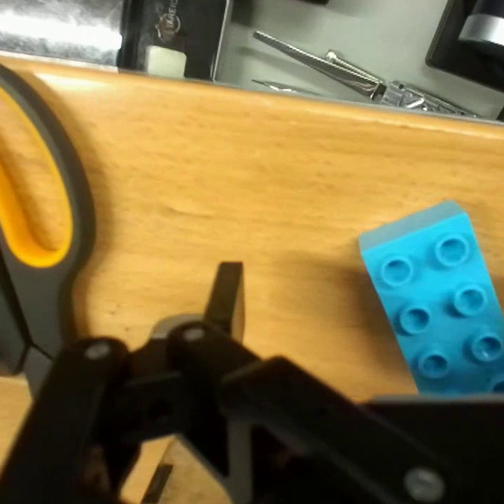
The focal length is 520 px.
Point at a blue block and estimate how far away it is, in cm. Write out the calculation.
Pixel: (422, 256)
Edge pixels: (395, 333), (495, 295)
Size in the image = sqrt((495 - 395)^2 + (333 - 295)^2) = 107 px
Actual size: about 3.3 cm
Distance from the camera = focal length * actual size / size in the image = 520 * 3.3 / 107 = 16.0 cm
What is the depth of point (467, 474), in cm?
7.9
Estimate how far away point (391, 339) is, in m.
0.19
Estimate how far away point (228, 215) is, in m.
0.18
